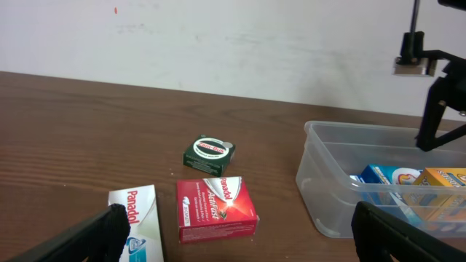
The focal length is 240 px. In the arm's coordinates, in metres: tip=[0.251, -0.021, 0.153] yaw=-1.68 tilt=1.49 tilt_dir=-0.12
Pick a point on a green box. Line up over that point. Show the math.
Green box: at (207, 155)
Spot straight below the gripper: below the image
Gap right in the image ≈ -0.019 m
Gap up in the image ≈ 0.225 m
Image right, in the arm's axes = (cos(yaw), sin(yaw)) = (cos(-1.68), sin(-1.68)) = (-0.109, -0.994)
Image up, in the arm's axes = (-sin(yaw), cos(yaw)) = (0.994, -0.109)
Move = gap right * image right + gap up * image up = -0.019 * (-0.109, -0.994) + 0.225 * (0.994, -0.109) = (0.226, -0.006) m
New position = tip + move = (0.251, -0.021) + (0.226, -0.006) = (0.477, -0.027) m
Length of the move = sqrt(0.226^2 + (-0.006)^2) = 0.226 m
Lined up before the move (within 0.02 m)? 0.226 >= 0.02, so no
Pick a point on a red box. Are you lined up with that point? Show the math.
Red box: at (217, 215)
Spot straight below the gripper: below the image
Gap right in the image ≈ 0.004 m
Gap up in the image ≈ 0.112 m
Image right, in the arm's axes = (cos(yaw), sin(yaw)) = (cos(-1.68), sin(-1.68)) = (-0.109, -0.994)
Image up, in the arm's axes = (-sin(yaw), cos(yaw)) = (0.994, -0.109)
Move = gap right * image right + gap up * image up = 0.004 * (-0.109, -0.994) + 0.112 * (0.994, -0.109) = (0.111, -0.016) m
New position = tip + move = (0.251, -0.021) + (0.111, -0.016) = (0.362, -0.037) m
Length of the move = sqrt(0.111^2 + (-0.016)^2) = 0.112 m
Lined up (within 0.02 m)? 0.112 >= 0.02, so no
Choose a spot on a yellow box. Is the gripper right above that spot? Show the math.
Yellow box: at (434, 177)
Spot straight below the gripper: below the image
Gap right in the image ≈ 0.262 m
Gap up in the image ≈ 0.158 m
Image right, in the arm's axes = (cos(yaw), sin(yaw)) = (cos(-1.68), sin(-1.68)) = (-0.109, -0.994)
Image up, in the arm's axes = (-sin(yaw), cos(yaw)) = (0.994, -0.109)
Move = gap right * image right + gap up * image up = 0.262 * (-0.109, -0.994) + 0.158 * (0.994, -0.109) = (0.128, -0.278) m
New position = tip + move = (0.251, -0.021) + (0.128, -0.278) = (0.379, -0.299) m
Length of the move = sqrt(0.128^2 + (-0.278)^2) = 0.306 m
Lined up (within 0.02 m)? 0.306 >= 0.02, so no
